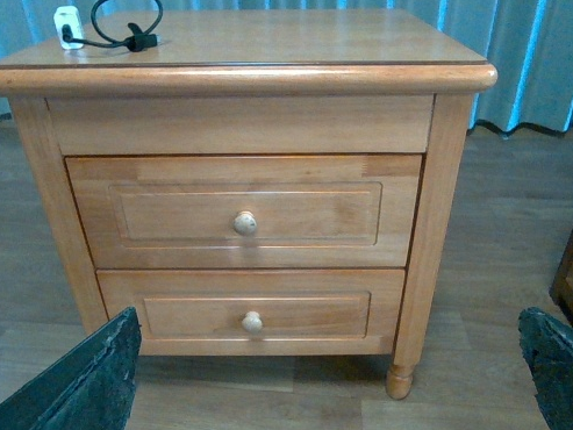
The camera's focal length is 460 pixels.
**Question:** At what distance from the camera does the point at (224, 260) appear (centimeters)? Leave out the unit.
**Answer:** 54.2

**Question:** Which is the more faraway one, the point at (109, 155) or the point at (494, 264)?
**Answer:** point at (494, 264)

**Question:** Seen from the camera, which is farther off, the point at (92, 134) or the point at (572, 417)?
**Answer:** point at (92, 134)

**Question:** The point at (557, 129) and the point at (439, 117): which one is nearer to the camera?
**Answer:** point at (439, 117)

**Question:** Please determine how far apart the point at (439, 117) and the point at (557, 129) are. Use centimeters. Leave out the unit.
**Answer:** 148.5

